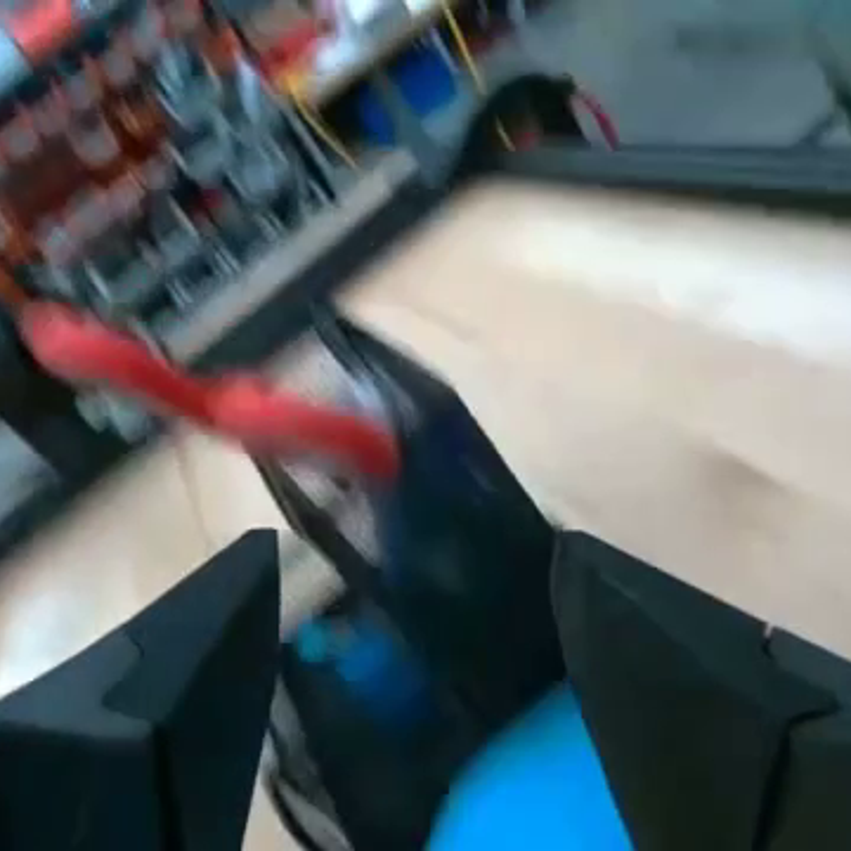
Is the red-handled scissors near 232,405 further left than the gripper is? yes
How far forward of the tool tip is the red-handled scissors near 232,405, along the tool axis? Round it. around 4 centimeters
